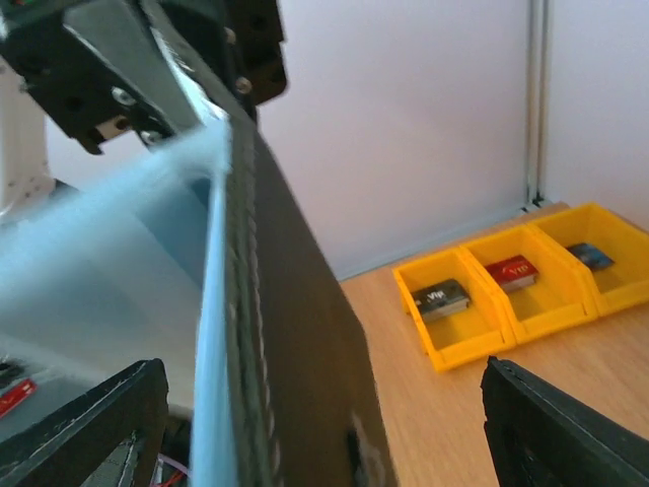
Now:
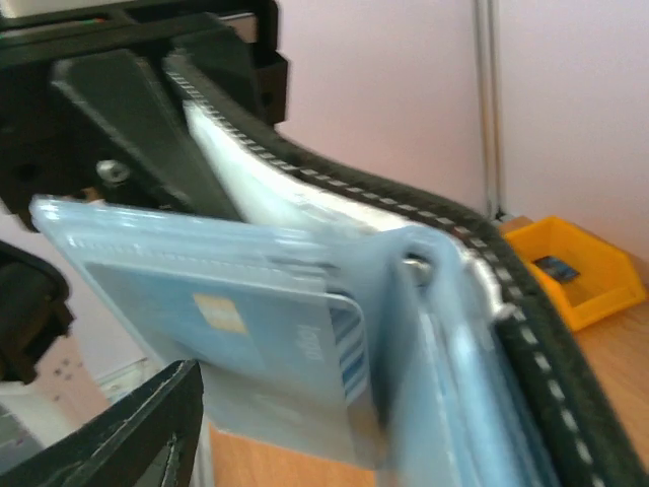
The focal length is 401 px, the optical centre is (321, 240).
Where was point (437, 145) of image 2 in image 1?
[479, 124]
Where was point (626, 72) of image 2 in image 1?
out of view
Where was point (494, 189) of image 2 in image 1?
[534, 172]
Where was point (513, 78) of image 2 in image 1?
[565, 57]
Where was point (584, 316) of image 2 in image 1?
[612, 302]
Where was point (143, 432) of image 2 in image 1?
on the gripper
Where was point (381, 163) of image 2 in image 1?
[420, 139]
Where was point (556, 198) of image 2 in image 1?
[597, 184]
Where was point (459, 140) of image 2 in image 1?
[502, 120]
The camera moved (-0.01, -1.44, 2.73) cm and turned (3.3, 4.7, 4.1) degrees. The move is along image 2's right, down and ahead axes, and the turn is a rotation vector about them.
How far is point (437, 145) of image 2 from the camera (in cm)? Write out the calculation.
In image 1: (479, 124)
Lens distortion: small
With the camera's turn undone = (479, 124) rotated by (-3.3, -4.7, -4.1) degrees = (433, 142)
Parallax in x = 433 - 437 = -4 px, too small to triangulate
Estimated depth ≈ 76.4 cm
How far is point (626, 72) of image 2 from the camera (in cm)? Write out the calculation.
In image 1: out of view, so can't triangulate
Estimated depth ≈ 49.9 cm
